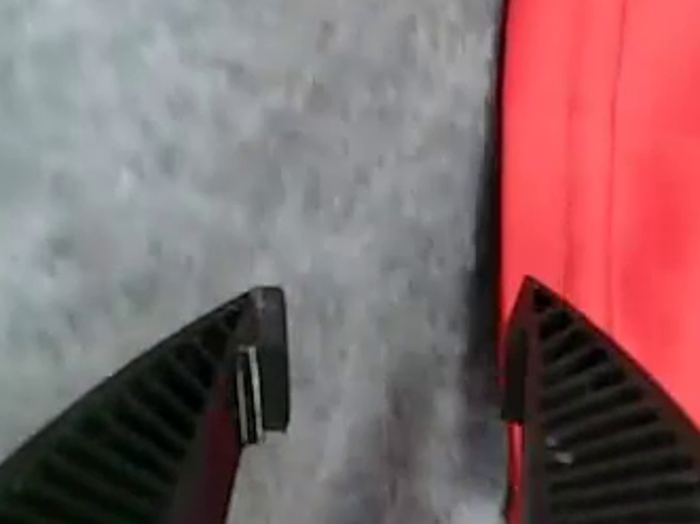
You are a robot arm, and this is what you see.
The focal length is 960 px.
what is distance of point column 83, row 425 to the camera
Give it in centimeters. 10 centimeters.
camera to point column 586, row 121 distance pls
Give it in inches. 7 inches.
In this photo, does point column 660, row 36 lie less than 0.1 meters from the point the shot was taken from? No.
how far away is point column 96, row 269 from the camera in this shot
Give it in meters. 0.13 meters.
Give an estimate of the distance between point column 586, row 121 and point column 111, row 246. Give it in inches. 3 inches.
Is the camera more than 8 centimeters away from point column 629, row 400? Yes.
